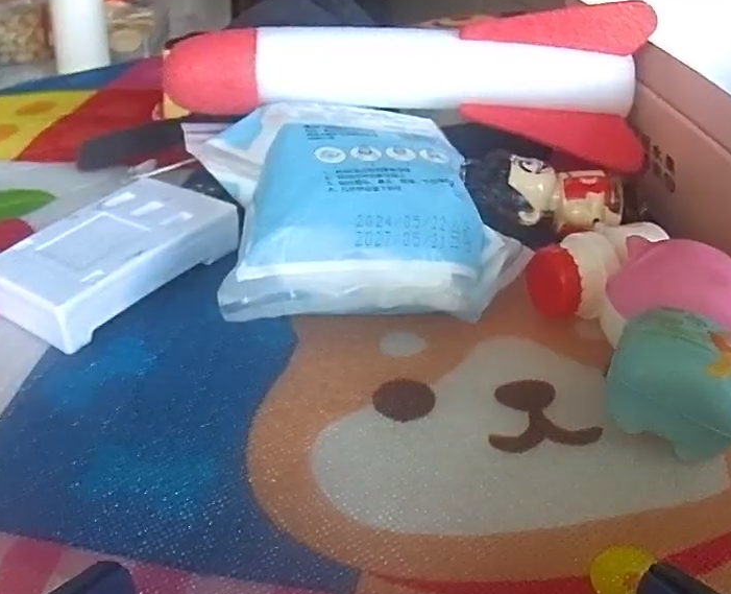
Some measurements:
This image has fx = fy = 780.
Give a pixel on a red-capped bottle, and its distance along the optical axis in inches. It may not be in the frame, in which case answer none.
[576, 277], 8.7 inches
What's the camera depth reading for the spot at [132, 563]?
6.3 inches
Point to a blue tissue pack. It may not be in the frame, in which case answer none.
[372, 214]
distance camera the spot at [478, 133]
11.0 inches
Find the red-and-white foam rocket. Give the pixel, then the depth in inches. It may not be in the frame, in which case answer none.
[414, 78], 10.5 inches
